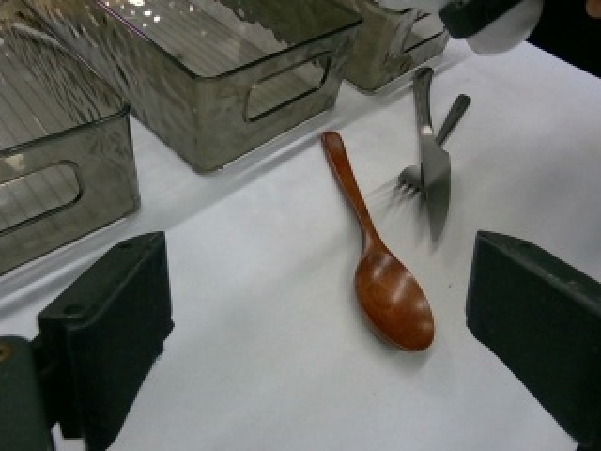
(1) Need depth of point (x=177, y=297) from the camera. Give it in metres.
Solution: 0.223
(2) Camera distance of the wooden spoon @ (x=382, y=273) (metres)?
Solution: 0.237
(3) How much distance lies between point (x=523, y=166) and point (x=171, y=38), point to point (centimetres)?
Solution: 33.7
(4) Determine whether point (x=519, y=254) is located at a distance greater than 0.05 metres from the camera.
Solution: yes
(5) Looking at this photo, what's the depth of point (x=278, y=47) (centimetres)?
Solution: 37.7
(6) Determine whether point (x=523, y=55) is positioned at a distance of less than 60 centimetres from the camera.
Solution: yes
